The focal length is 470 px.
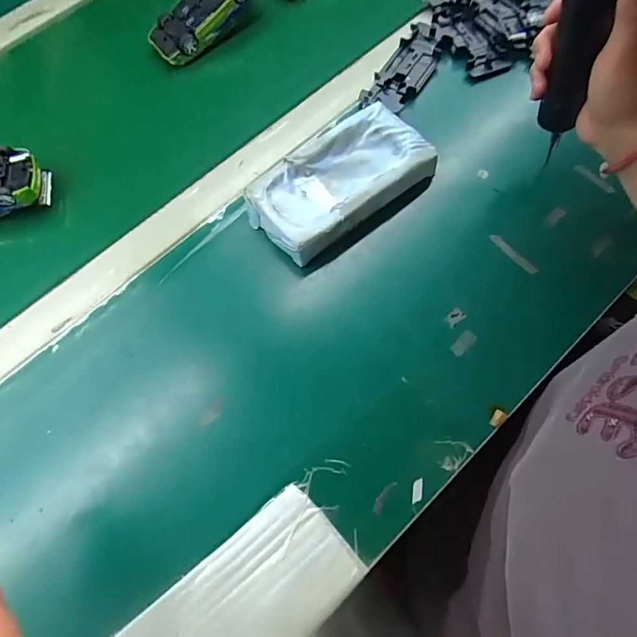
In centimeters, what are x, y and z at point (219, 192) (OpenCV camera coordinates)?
(-9.5, -12.1, 45.3)

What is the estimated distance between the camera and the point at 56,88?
56.0cm

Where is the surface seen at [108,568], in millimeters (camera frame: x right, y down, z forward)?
(-254, 302, 574)

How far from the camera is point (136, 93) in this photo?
54.4 cm

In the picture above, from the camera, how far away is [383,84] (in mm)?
471

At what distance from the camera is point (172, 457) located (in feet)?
2.037

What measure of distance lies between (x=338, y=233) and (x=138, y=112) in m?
0.326

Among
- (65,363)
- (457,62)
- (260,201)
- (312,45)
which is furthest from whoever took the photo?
(312,45)

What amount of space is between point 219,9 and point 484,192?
328 millimetres

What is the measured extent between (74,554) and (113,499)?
6.9 centimetres

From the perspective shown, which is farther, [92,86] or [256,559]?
[92,86]

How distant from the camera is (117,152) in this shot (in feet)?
1.993

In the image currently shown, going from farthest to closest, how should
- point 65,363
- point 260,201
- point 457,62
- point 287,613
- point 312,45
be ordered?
point 312,45 > point 65,363 > point 457,62 > point 260,201 > point 287,613

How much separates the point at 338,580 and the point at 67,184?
0.588 meters

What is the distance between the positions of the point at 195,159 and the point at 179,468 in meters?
0.400

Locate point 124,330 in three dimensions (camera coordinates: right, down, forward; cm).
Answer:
(-22.7, 1.4, 55.5)

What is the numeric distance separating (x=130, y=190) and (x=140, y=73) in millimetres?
166

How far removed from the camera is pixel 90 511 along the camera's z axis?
0.580 m

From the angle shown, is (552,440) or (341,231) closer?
(552,440)

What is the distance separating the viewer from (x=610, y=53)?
0.317 meters

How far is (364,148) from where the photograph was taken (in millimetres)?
429

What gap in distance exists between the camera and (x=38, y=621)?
0.523m

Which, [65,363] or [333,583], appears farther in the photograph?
[65,363]
